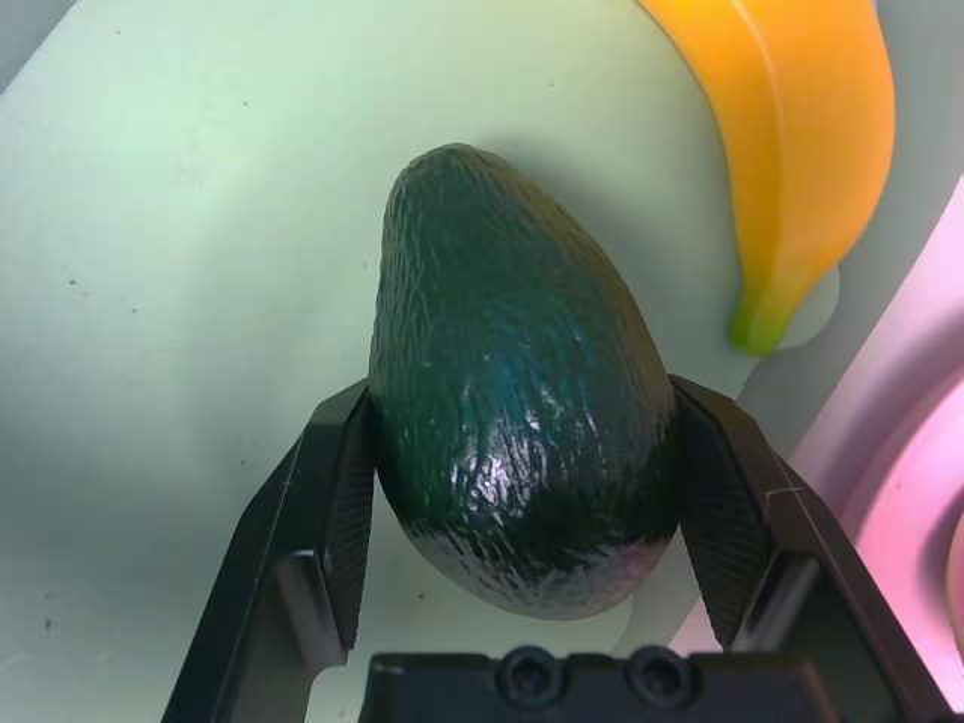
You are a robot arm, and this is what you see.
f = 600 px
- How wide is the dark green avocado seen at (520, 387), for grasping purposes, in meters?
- 0.052 m
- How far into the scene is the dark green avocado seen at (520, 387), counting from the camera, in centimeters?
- 9.1 cm
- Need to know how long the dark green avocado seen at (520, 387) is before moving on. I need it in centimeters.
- 8.6 cm
